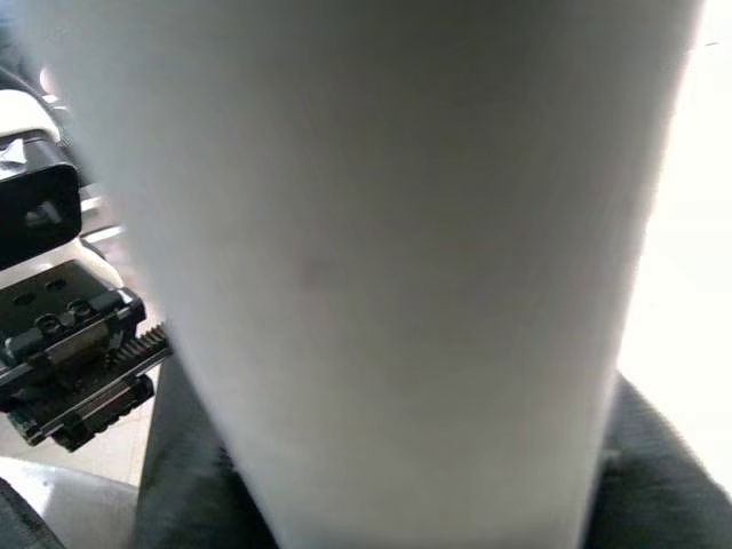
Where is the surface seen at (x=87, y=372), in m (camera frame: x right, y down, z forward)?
(-0.096, 0.035, 0.158)

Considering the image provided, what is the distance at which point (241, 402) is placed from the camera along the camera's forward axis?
0.203 ft

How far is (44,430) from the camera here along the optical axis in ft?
0.466

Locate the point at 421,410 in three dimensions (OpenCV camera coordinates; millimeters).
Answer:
(6, 16, 53)

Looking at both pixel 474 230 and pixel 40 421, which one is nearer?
pixel 474 230

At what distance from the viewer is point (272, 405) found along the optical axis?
0.059 metres

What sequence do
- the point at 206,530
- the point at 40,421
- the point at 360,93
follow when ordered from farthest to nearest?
1. the point at 40,421
2. the point at 206,530
3. the point at 360,93

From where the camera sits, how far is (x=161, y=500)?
0.202ft

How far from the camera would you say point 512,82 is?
0.124ft

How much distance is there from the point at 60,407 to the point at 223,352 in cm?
12.7

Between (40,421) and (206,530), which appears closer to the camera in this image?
(206,530)

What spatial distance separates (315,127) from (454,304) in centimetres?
2.2

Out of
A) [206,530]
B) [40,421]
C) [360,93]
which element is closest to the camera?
[360,93]

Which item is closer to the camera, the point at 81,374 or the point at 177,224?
the point at 177,224

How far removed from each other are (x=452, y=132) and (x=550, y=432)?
0.041 meters

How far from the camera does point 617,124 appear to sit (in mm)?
43

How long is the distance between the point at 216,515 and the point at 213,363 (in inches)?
0.80

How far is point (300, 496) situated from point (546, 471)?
3.4 centimetres

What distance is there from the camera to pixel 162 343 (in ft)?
0.572

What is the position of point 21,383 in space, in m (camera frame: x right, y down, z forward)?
(-0.106, 0.035, 0.141)

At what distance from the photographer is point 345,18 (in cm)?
3.6

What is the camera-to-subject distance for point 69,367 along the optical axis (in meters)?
0.153
